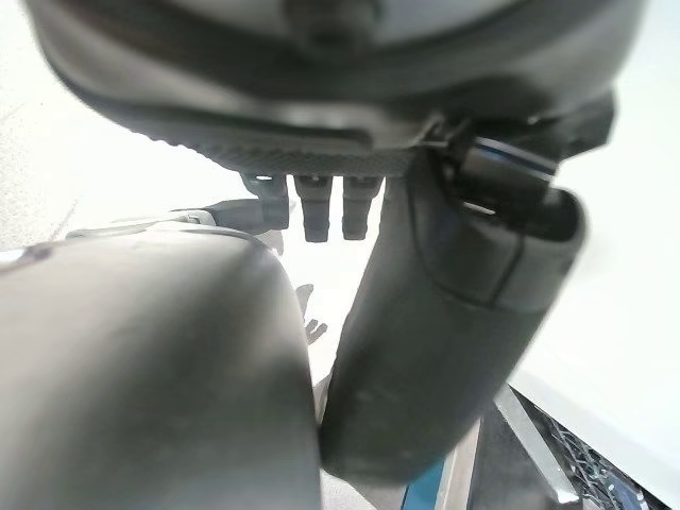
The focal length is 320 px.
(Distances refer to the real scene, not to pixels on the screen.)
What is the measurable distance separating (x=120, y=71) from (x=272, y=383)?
6.7cm

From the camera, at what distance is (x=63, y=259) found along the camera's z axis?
0.273 ft

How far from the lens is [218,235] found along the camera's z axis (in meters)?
0.10

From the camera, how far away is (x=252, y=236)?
0.11 metres

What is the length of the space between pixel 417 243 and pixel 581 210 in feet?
0.11

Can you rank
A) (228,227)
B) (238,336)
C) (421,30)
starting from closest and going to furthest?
1. (421,30)
2. (238,336)
3. (228,227)

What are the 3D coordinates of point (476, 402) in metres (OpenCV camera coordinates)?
(0.025, 0.027, 0.066)

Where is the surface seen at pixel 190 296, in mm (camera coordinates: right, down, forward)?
(-36, 6, 71)

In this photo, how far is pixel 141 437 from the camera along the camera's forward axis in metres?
0.06

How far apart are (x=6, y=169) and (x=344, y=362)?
92.7 centimetres

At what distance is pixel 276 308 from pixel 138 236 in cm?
4.5

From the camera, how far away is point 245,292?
0.251ft

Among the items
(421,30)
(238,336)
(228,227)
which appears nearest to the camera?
(421,30)

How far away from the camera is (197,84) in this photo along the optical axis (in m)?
0.06

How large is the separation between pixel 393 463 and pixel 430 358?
3.7cm

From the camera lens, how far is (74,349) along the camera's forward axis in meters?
0.07

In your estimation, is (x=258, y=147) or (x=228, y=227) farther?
(x=228, y=227)

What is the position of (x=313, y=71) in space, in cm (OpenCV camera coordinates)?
(-0.7, -3.1, 5.1)

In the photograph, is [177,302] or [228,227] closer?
[177,302]

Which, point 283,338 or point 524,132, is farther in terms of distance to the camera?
point 283,338

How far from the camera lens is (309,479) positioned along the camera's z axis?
0.09m

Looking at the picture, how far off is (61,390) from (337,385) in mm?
56

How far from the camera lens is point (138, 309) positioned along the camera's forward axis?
7.4 centimetres
